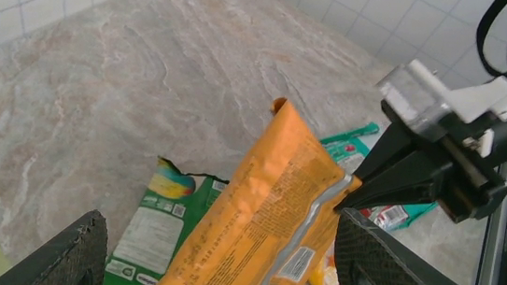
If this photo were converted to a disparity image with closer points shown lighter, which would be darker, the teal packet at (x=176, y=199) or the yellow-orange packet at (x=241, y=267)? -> the teal packet
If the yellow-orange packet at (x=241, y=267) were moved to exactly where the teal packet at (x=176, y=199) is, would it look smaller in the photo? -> yes
